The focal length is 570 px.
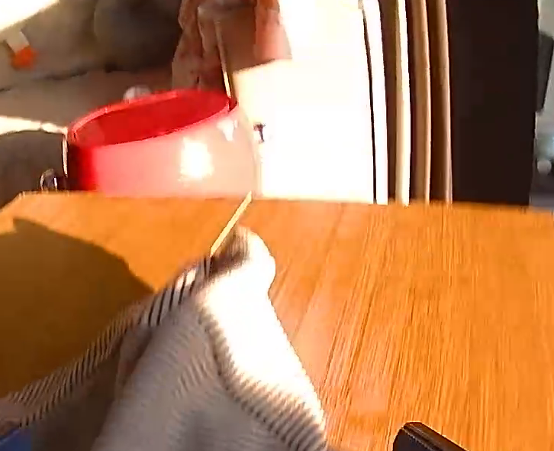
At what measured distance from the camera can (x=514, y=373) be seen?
289 millimetres

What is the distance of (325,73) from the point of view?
83.4cm

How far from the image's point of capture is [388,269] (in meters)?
0.390

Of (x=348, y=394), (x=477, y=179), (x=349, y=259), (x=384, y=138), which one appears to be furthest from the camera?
(x=477, y=179)

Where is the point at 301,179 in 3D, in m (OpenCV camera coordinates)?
(0.039, -0.074, 0.908)

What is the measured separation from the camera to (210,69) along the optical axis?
937mm

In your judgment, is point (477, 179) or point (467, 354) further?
point (477, 179)

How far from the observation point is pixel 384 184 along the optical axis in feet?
3.166

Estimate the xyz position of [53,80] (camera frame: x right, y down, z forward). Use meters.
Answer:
(-0.607, -0.417, 1.465)

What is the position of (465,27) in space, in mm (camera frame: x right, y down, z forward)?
(428, -449, 1183)

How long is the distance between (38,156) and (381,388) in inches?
36.50

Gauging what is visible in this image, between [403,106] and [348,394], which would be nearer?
[348,394]

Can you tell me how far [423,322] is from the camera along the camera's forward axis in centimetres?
33.6

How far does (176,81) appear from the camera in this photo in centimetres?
103.3

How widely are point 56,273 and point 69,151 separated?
0.847 ft

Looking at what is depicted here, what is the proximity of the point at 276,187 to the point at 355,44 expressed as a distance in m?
0.266

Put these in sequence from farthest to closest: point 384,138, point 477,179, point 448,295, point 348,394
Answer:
point 477,179, point 384,138, point 448,295, point 348,394

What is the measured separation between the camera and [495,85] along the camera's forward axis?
1.265m

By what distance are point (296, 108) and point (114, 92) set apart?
0.561 metres

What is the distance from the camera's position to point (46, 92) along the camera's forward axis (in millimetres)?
1364

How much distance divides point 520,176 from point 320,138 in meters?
0.768

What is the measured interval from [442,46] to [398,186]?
283 millimetres
